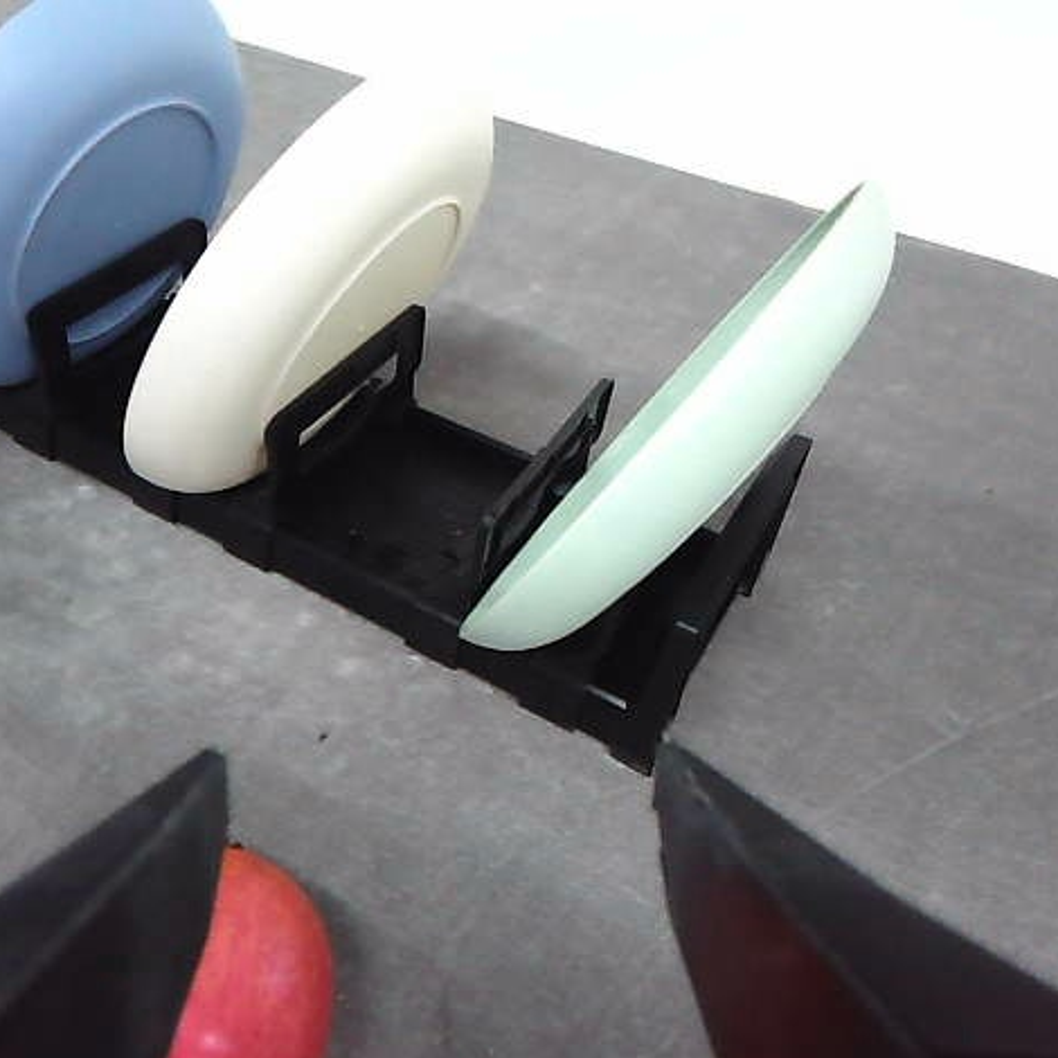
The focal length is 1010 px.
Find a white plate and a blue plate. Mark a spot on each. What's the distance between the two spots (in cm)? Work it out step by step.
White plate: pixel (354, 226), depth ≈ 32.7 cm
Blue plate: pixel (84, 133), depth ≈ 37.5 cm
Gap in the image plane ≈ 11.3 cm
Depth gap = 37.5 - 32.7 = 4.8 cm
Total distance = sqrt(gap in the image plane^2 + depth gap^2) = sqrt(11.3^2 + 4.8^2) = 12.3 cm
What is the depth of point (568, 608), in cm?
29.7
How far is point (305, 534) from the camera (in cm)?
42.5
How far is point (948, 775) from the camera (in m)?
0.375
